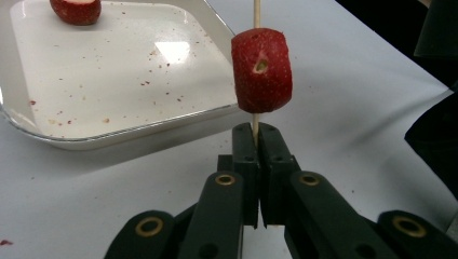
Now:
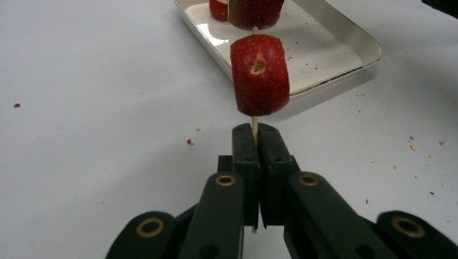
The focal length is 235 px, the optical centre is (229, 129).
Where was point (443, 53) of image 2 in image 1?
[353, 97]
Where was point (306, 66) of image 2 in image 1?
[166, 96]
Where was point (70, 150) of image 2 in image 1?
out of view
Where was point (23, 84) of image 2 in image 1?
out of view
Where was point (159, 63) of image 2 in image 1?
out of view
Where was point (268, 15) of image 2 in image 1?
moved
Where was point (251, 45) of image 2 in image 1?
moved
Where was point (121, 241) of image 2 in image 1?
on the gripper
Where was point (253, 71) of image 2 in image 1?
moved
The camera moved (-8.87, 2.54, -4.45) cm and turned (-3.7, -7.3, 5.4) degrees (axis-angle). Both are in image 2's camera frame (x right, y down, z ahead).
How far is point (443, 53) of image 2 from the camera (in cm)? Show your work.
In image 1: (353, 97)
Lens distortion: small
Without the rotation = (353, 97) rotated by (3.7, 7.3, -5.4) degrees = (391, 64)
Disparity in x = 391 - 443 = -52 px
Pixels from centre = 391 - 229 = 162 px
Depth = (focal length * move right - pixels from centre * move ahead) / disparity = (235 * (-8.87) - 162 * (-4.45)) / (-52) = (-2084.45 - (-720.9)) / (-52) = -1363.55 / (-52) = 26.2 cm
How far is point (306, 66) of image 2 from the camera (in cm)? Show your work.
In image 1: (166, 96)
Lens distortion: small
Without the rotation = (166, 96) rotated by (3.7, 7.3, -5.4) degrees = (193, 86)
Disparity in x = 193 - 306 = -113 px
Pixels from centre = 193 - 229 = -36 px
Depth = (focal length * move right - pixels from centre * move ahead) / disparity = (235 * (-8.87) - (-36) * (-4.45)) / (-113) = (-2084.45 - 160.2) / (-113) = -2244.65 / (-113) = 19.9 cm
